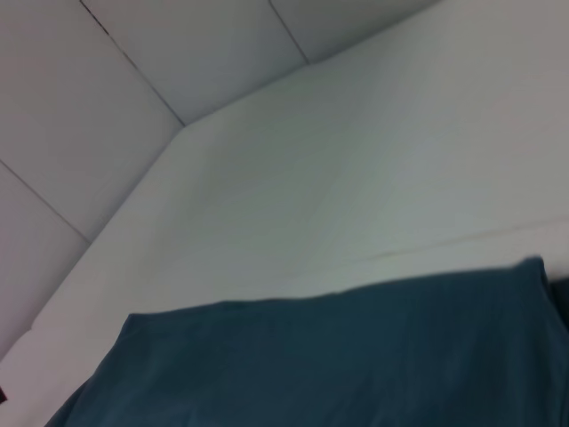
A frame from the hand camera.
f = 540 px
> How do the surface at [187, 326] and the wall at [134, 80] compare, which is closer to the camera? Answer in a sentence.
The surface at [187, 326] is the nearer one.
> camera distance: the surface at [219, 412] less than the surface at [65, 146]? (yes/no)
Yes
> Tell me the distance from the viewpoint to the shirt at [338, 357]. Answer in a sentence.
I'd estimate 412 mm.
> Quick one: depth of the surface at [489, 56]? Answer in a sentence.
I'd say 634 mm.
